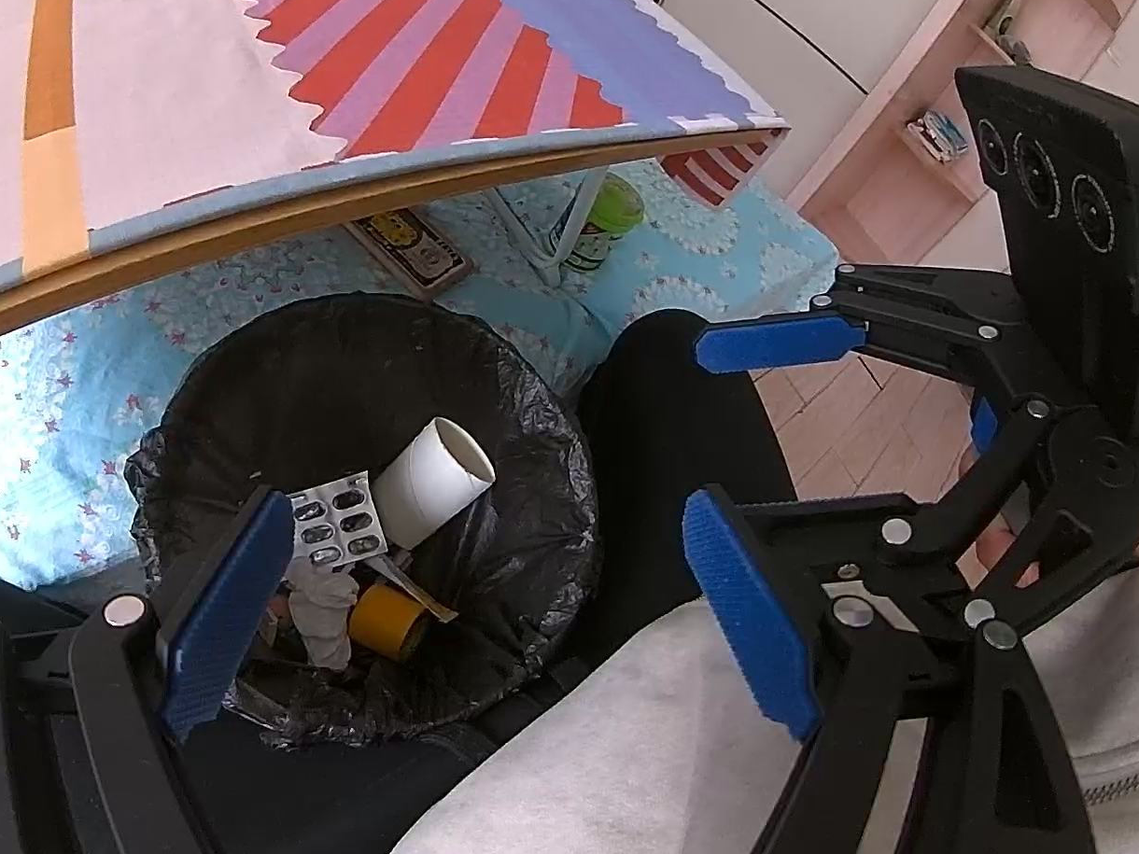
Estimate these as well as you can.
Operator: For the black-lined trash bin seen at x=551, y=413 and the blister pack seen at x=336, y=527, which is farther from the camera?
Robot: The blister pack is farther.
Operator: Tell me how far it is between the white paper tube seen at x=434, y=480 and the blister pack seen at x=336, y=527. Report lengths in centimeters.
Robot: About 8.1cm.
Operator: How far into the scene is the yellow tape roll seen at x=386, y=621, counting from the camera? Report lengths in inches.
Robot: I'd say 13.5in.
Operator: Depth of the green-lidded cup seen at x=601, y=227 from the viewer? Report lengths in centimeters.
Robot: Roughly 56.0cm from the viewpoint.
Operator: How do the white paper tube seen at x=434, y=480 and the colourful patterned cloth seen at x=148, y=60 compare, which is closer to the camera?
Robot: The colourful patterned cloth is nearer the lens.
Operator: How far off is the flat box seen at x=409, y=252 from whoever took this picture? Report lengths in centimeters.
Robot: 54.2cm from the camera.
